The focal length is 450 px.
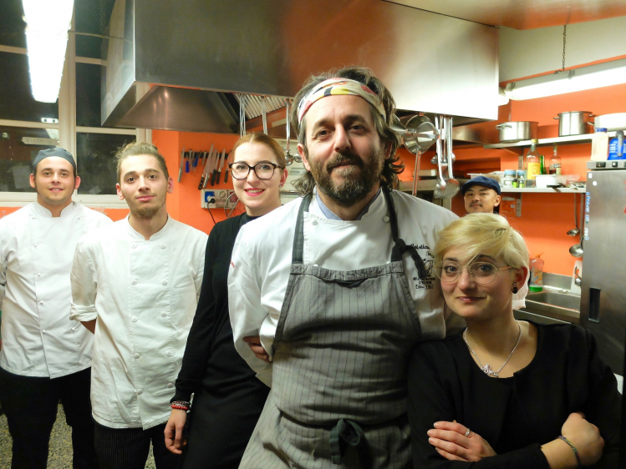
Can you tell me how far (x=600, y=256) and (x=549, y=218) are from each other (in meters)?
1.48

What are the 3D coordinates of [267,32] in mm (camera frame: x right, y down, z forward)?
(-175, -780, 1749)

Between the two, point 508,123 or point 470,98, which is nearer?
point 470,98

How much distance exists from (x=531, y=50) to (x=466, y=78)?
2.88m

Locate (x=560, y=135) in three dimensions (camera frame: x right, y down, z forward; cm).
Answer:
(209, -84, 382)

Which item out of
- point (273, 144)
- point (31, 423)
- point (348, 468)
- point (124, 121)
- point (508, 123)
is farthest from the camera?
point (508, 123)

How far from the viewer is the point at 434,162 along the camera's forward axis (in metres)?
2.19

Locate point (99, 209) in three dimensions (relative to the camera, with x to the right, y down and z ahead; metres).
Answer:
(-2.03, -0.24, 4.31)

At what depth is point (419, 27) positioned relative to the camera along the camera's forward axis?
204cm

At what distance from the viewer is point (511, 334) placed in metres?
1.08

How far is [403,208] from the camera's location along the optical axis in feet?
3.83

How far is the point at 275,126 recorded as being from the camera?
2.75m

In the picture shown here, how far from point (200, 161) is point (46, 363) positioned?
7.39 ft

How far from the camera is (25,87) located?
435 centimetres

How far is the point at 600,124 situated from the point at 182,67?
3.05 metres

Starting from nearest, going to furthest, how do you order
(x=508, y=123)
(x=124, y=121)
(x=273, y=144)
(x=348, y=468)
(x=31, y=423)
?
(x=348, y=468), (x=273, y=144), (x=31, y=423), (x=124, y=121), (x=508, y=123)

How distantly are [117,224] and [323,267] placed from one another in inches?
41.3

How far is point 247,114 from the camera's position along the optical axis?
2849mm

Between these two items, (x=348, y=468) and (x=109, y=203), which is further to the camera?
(x=109, y=203)

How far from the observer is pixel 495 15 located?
2.03 metres

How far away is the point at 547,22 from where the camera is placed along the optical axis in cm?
206

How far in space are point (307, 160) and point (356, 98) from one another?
7.8 inches

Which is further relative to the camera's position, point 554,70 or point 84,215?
point 554,70
